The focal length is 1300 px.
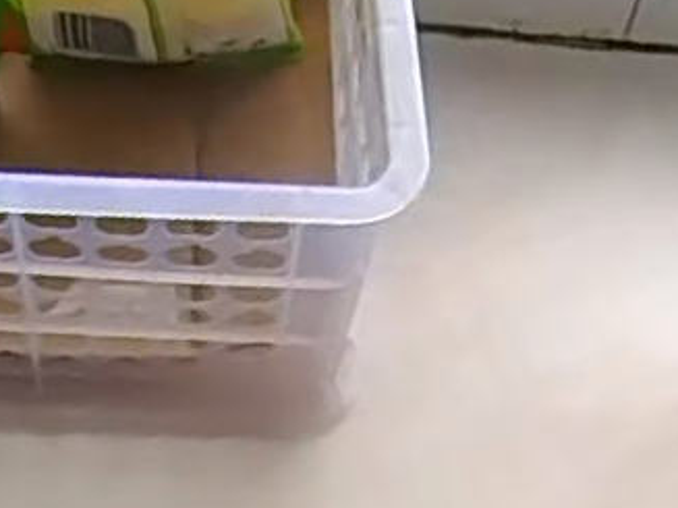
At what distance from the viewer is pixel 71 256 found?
0.439m

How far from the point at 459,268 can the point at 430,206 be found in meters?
0.036

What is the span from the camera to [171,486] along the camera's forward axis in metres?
0.509

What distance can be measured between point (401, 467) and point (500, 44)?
24.6 centimetres

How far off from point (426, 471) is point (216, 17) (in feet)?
0.672

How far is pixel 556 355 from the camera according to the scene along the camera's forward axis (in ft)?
1.856

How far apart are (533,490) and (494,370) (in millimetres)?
56

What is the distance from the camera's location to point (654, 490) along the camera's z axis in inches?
20.93

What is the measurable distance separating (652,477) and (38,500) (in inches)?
9.60

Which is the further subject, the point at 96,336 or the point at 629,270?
the point at 629,270

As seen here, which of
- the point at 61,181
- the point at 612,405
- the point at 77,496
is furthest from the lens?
the point at 612,405

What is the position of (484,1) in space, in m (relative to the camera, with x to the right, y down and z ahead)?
(0.073, -0.128, 0.661)

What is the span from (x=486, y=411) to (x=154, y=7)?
217 mm

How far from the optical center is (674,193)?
2.016ft

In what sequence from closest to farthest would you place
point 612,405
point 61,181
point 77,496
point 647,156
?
point 61,181 < point 77,496 < point 612,405 < point 647,156

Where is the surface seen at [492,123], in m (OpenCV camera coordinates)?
(0.074, -0.063, 0.635)

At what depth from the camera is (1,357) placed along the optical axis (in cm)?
50.8

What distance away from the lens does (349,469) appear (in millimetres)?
521

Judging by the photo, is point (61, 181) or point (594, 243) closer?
point (61, 181)

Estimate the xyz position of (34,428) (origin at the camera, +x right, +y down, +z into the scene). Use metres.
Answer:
(-0.121, 0.069, 0.512)

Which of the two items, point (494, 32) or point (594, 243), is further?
point (494, 32)

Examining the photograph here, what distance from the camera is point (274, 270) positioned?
449 millimetres

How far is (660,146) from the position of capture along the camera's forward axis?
2.076ft
